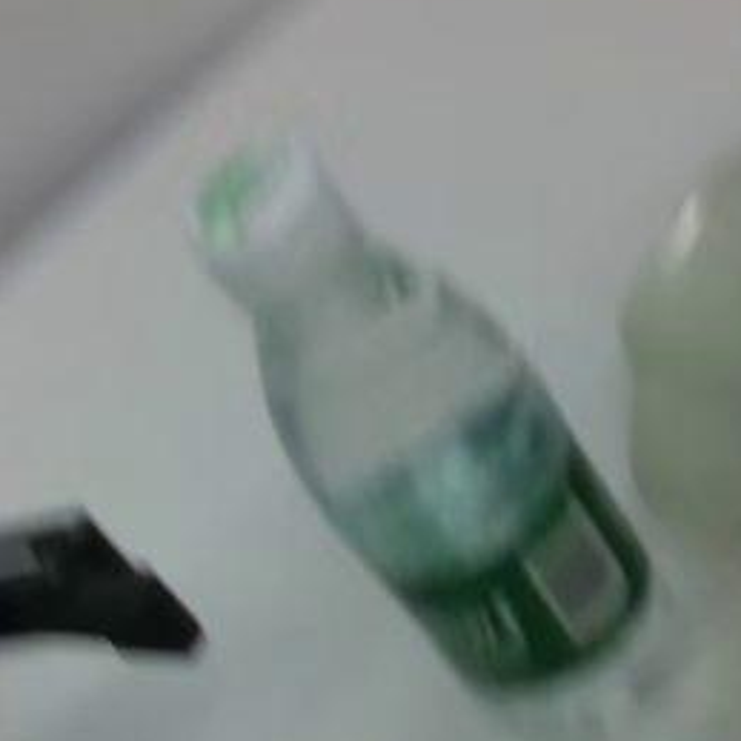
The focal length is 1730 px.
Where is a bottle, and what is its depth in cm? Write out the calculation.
Position in the image: (424, 436)
Edge pixels: (323, 510), (530, 367)
Size in pixels = √((530 − 323)² + (510 − 367)²) = 252 px
True size ≈ 5.6 cm
Distance from the camera = focal length × true size ÷ size in pixels = 1730 × 5.6 ÷ 252 = 38.4 cm
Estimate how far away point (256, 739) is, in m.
0.51
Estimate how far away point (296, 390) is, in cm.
36.9
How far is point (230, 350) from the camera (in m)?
0.65
